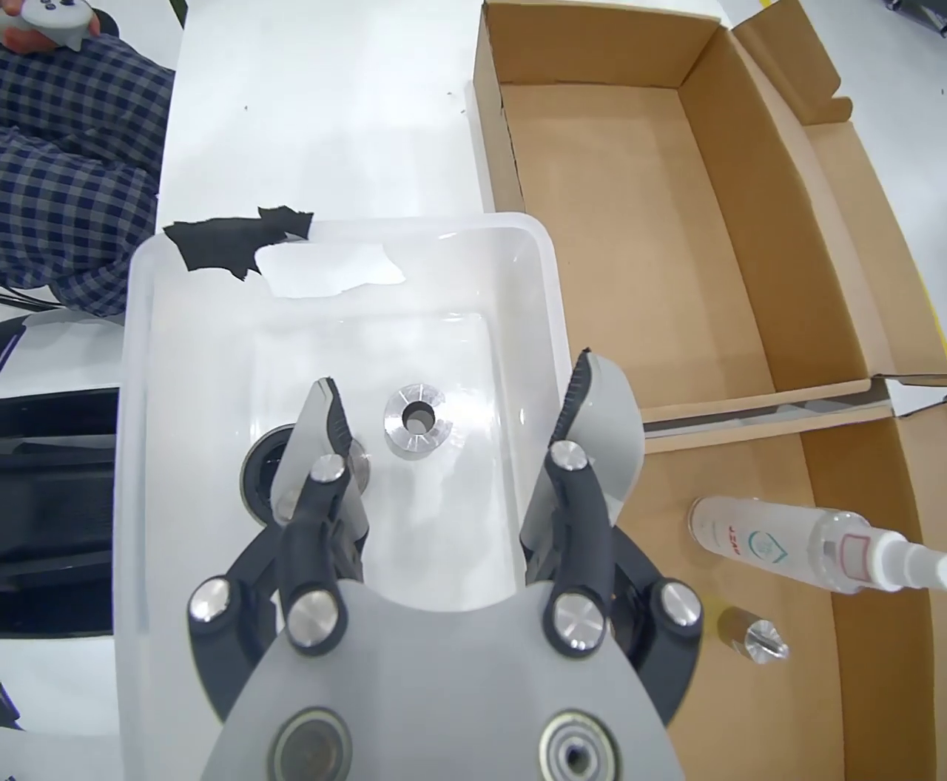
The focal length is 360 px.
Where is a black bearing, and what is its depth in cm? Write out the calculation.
Pixel: (255, 474)
Edge pixels: (253, 517), (271, 431)
Apparent size = √((271 - 253)² + (517 - 431)²) = 88 px
Real size ≈ 4.0 cm
Depth = focal length × real size / apparent size = 360 × 4.0 / 88 = 16.4 cm
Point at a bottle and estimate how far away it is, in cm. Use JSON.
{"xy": [783, 543], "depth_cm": 16.9}
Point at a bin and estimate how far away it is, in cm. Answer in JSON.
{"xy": [142, 385], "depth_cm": 15.0}
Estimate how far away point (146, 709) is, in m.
0.12
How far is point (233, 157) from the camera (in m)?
0.28
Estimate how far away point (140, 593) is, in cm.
13.0
